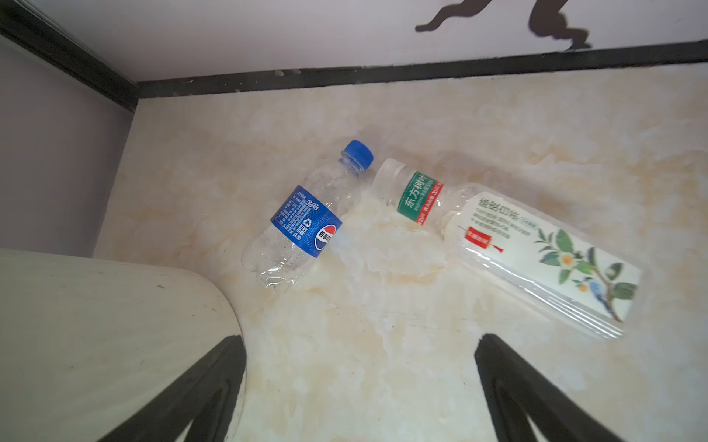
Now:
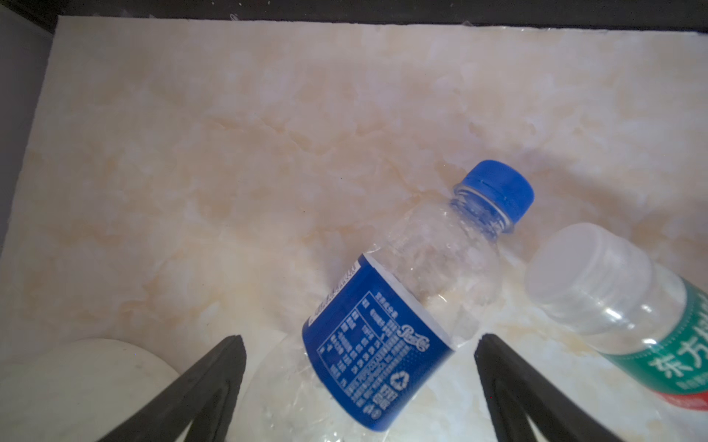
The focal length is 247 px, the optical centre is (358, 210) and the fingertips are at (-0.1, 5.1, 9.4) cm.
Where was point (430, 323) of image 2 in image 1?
[319, 199]
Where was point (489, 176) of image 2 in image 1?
[352, 146]
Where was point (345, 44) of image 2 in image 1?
[296, 98]
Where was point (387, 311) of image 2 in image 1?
[302, 197]
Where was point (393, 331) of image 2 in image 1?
[303, 203]
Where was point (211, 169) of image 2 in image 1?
[226, 169]
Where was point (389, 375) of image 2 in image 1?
[302, 220]
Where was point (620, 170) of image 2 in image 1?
[424, 143]
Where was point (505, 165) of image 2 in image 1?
[359, 141]
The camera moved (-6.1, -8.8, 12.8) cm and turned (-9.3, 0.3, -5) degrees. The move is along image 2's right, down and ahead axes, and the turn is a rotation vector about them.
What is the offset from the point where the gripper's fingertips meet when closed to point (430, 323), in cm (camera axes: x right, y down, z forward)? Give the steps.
In image 1: (319, 199)
Lens distortion: small
Without the rotation = (319, 199) rotated by (9.3, -0.3, 5) degrees = (320, 155)
Disparity in y = 155 - 323 = -168 px
Pixels from centre = 155 - 210 = -55 px
Depth = (focal length * move down - pixels from centre * move ahead) / disparity = (247 * (-8.8) - (-55) * 12.8) / (-168) = (-2173.6 - (-704)) / (-168) = -1469.6 / (-168) = 8.7 cm
Right of the camera: about 2.6 cm
Down from the camera: about 3.7 cm
From the fingertips = (right, down, depth) - fingertips = (2.6, 3.7, 8.7) - (-0.1, 5.1, 9.4) = (2.7, -1.4, -0.7) cm
Between the fingers? maybe
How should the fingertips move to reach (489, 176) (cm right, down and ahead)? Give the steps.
In image 1: (352, 146)
Lens distortion: small
Without the rotation = (352, 146) rotated by (9.3, -0.3, 5) degrees = (358, 101)
Disparity in x = 358 - 489 = -131 px
Pixels from centre = 358 - 358 = 0 px
Depth = (focal length * move right - pixels from centre * move ahead) / disparity = (247 * (-6.1) - 0 * 12.8) / (-131) = (-1506.7 - 0) / (-131) = -1506.7 / (-131) = 11.5 cm
Right of the camera = (x - centre x) * depth / focal length = (489 - 358) * 11.5 / 247 = 6.1 cm
Down from the camera = (y - centre y) * depth / focal length = (176 - 210) * 11.5 / 247 = -1.6 cm
From the fingertips = (right, down, depth) - fingertips = (6.1, -1.6, 11.5) - (-0.1, 5.1, 9.4) = (6.2, -6.7, 2.1) cm
Between the fingers? no
